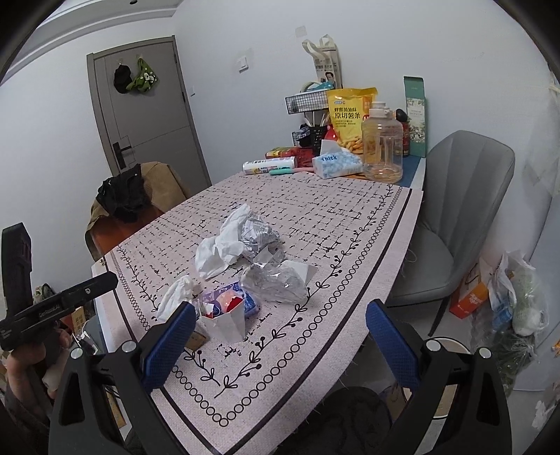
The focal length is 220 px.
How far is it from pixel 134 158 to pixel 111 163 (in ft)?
0.703

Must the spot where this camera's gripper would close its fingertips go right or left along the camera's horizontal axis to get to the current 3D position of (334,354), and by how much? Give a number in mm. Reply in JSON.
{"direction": "right", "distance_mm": 58}

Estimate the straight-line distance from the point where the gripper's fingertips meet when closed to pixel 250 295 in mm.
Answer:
179

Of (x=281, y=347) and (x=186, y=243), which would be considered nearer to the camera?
(x=281, y=347)

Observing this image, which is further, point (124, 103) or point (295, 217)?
point (124, 103)

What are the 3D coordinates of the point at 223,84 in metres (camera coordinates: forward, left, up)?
(1.249, 0.417, 1.151)

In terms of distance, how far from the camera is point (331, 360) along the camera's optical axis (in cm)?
20.3

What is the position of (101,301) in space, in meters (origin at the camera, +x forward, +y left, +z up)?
(0.332, 0.386, -0.132)

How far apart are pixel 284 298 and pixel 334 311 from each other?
0.214ft

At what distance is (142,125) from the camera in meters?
1.362

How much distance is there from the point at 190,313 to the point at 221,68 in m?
1.722

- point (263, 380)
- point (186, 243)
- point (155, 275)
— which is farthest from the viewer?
point (186, 243)

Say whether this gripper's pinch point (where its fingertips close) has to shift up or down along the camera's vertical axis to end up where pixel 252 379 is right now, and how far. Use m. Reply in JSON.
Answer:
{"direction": "down", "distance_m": 0.113}

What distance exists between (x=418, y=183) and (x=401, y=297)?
350 mm

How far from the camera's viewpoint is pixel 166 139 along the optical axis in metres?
1.591

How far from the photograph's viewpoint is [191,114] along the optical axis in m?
1.667

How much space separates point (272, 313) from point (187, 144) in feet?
6.616

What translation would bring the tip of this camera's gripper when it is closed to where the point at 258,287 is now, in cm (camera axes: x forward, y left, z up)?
(11.0, 2.5, -1.7)

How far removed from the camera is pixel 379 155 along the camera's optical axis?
51.4 centimetres

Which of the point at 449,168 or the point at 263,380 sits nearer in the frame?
the point at 263,380

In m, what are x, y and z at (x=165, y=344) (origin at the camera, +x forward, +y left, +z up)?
(0.074, 0.049, -0.044)

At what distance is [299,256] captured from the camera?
353mm

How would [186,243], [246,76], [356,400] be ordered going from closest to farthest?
1. [356,400]
2. [186,243]
3. [246,76]

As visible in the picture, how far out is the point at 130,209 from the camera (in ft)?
2.437

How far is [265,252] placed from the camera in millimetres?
347

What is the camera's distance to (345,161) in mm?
598

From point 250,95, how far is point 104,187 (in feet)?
3.456
